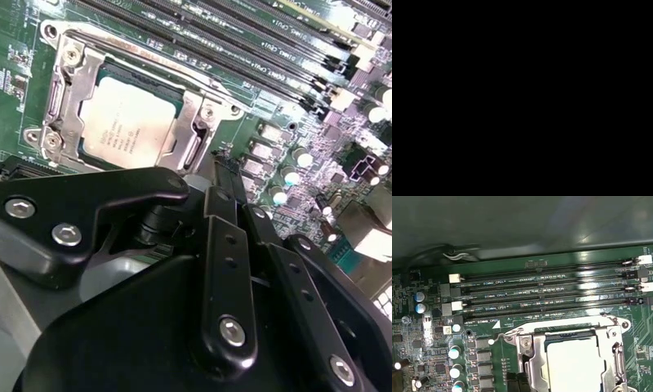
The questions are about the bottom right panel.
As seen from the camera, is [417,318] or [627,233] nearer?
[627,233]

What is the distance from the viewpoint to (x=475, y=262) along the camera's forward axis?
18.3 centimetres

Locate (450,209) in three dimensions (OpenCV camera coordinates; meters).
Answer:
(-0.028, -0.033, 0.088)

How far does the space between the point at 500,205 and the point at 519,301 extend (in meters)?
0.103

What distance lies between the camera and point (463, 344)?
18.2cm

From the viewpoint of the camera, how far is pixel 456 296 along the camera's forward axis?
0.163 metres

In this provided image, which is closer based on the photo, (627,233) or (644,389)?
(627,233)

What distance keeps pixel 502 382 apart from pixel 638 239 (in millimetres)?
155

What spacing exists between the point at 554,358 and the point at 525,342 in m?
0.025

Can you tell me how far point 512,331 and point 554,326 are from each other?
3.3 centimetres

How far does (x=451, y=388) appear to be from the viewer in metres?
0.181

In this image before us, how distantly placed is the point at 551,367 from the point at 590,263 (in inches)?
3.48

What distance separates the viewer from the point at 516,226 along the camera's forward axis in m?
0.119

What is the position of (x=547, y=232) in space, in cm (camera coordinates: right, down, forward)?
(1.4, -3.6, 13.5)

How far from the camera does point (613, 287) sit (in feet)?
0.625

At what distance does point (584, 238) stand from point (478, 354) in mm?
115

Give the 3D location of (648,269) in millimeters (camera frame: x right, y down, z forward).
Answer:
(103, -20, 196)

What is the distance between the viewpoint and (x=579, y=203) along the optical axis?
9.6cm

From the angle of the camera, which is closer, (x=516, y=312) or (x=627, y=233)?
(x=627, y=233)

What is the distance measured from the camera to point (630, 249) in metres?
0.193

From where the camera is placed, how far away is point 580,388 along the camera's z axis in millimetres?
182
